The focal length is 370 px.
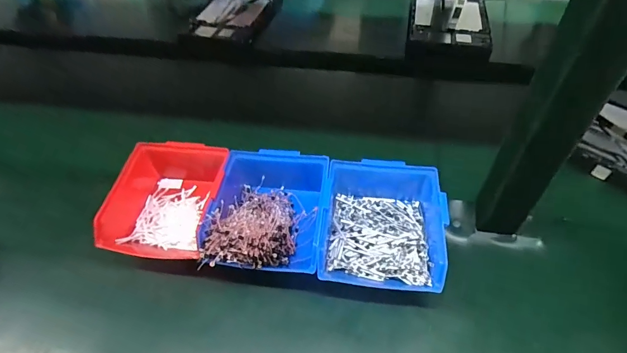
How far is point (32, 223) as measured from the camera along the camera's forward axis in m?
0.644

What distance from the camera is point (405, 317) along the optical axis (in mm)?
375

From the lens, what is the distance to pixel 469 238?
1.400ft

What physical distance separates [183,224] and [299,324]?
180mm

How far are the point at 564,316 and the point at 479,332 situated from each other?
8.8cm

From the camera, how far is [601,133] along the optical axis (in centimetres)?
50.3

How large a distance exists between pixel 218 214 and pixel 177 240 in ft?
0.244

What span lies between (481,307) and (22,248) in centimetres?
74.4

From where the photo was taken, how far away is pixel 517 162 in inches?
13.35

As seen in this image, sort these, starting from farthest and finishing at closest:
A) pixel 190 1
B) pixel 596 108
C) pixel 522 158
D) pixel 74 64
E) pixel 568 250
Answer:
pixel 190 1
pixel 74 64
pixel 568 250
pixel 522 158
pixel 596 108

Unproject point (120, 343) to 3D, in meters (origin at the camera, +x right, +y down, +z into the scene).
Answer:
(-0.212, 0.183, 0.405)

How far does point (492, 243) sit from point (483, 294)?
0.065m

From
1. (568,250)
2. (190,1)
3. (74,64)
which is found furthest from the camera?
(190,1)

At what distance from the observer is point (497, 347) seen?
35.3cm

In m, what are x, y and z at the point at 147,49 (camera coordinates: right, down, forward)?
(-0.327, -0.250, 0.727)

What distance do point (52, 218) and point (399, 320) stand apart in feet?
2.163

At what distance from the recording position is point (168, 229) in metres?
0.435

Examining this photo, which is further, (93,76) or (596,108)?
(93,76)

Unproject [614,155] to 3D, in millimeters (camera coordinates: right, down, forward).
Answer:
(395, -27, 484)

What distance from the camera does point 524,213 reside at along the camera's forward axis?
1.254 feet

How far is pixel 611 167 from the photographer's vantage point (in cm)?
47.0

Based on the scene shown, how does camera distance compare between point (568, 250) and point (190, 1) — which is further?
point (190, 1)
